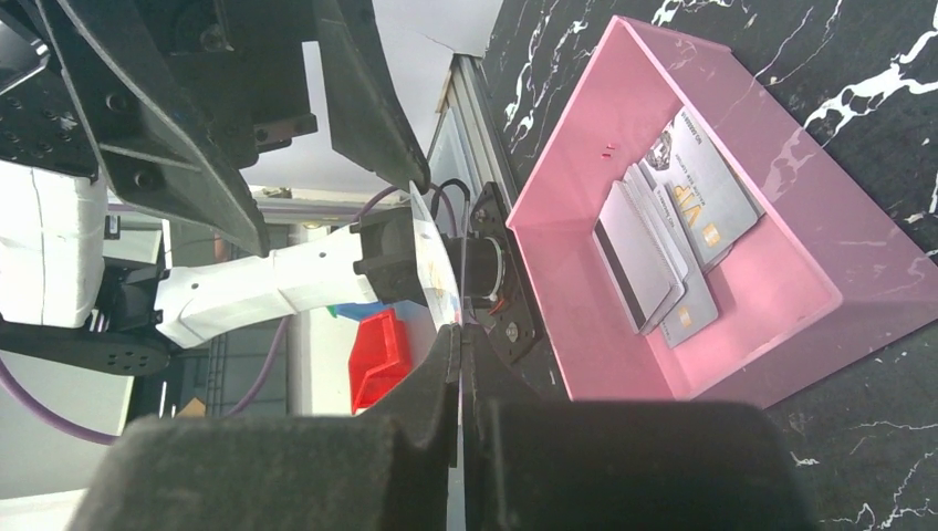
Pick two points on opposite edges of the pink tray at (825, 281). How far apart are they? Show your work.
Real size ≈ 17.5 cm
Opposite edges: (557, 126), (805, 385)
Size in the image = √((805 - 557)² + (385 - 126)²) = 359 px
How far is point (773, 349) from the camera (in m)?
0.156
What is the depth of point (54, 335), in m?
0.383
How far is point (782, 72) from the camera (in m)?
0.228
